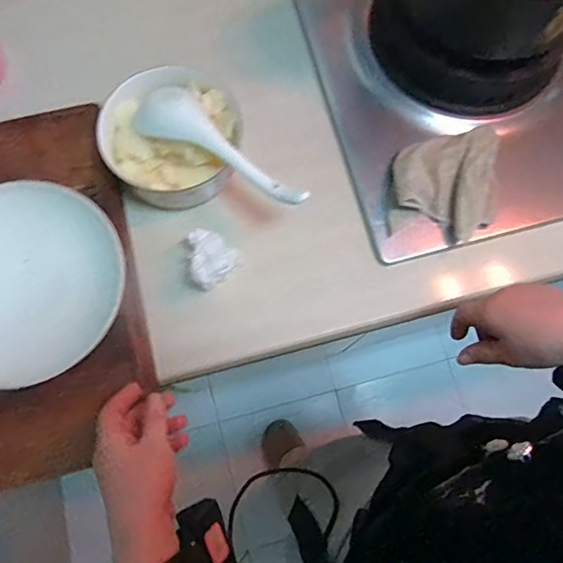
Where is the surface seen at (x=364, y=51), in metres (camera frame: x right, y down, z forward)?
(0.102, -0.281, 0.630)

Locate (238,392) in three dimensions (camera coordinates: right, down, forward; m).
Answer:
(-0.105, 0.275, 1.276)

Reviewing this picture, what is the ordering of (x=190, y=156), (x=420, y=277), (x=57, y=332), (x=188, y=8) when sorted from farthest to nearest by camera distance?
(x=420, y=277) → (x=188, y=8) → (x=190, y=156) → (x=57, y=332)

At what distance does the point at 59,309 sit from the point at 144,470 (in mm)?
198

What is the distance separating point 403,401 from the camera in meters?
1.260

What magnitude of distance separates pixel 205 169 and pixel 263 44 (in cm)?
21.9

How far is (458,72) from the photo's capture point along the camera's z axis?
1.804 feet

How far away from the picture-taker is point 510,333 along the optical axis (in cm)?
42.9

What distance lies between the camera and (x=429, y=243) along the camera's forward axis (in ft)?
1.905

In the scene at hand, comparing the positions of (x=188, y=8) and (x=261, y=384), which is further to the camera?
(x=261, y=384)

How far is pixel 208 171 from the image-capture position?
55.9cm

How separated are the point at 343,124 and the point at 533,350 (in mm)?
351

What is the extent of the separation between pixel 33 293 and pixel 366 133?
1.354ft

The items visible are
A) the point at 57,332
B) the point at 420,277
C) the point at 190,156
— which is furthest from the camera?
the point at 420,277

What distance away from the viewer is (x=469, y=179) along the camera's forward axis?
562 millimetres

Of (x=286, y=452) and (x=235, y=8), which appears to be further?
(x=286, y=452)

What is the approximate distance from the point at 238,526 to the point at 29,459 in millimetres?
777

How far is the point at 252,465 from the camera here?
49.43 inches

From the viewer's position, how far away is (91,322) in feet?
1.647

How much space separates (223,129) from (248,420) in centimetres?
87.1

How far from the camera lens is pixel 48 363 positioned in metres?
0.488

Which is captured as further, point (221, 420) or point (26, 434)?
point (221, 420)

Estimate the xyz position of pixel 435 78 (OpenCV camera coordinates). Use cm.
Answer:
(17.3, -22.8, 57.8)
